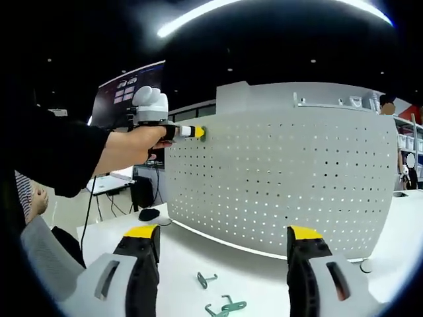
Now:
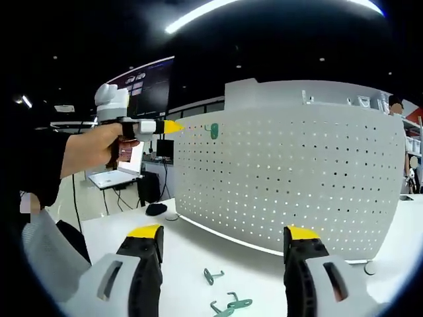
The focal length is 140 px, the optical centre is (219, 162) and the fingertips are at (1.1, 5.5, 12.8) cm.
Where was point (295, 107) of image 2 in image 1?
[286, 109]
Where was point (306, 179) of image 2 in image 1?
[296, 182]
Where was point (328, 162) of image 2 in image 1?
[318, 164]
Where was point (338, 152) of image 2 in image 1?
[327, 154]
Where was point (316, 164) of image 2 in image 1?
[306, 166]
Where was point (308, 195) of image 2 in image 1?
[298, 197]
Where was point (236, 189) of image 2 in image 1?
[226, 193]
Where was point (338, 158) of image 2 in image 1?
[328, 160]
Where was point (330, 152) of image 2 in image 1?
[320, 154]
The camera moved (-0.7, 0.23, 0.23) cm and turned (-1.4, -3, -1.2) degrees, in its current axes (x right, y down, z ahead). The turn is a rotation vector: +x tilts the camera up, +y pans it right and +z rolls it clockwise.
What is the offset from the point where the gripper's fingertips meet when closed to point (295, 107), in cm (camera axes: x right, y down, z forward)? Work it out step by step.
In image 1: (286, 109)
Lens distortion: too large to triangulate
Depth by eye ≈ 25.4 cm
Right of the camera ≈ 16.4 cm
Down from the camera ≈ -11.9 cm
From the fingertips = (right, down, depth) − fingertips = (16.4, -11.9, 25.4) − (1.1, 5.5, 12.8) = (15.3, -17.4, 12.6) cm
Would closing now pinch that exact spot? no
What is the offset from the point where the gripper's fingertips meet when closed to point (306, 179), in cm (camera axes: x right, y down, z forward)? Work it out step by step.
In image 1: (296, 182)
Lens distortion: too large to triangulate
Depth by eye ≈ 25.3 cm
Right of the camera ≈ 18.2 cm
Down from the camera ≈ 3.8 cm
From the fingertips = (right, down, depth) − fingertips = (18.2, 3.8, 25.3) − (1.1, 5.5, 12.8) = (17.1, -1.7, 12.5) cm
Would closing now pinch that exact spot? no
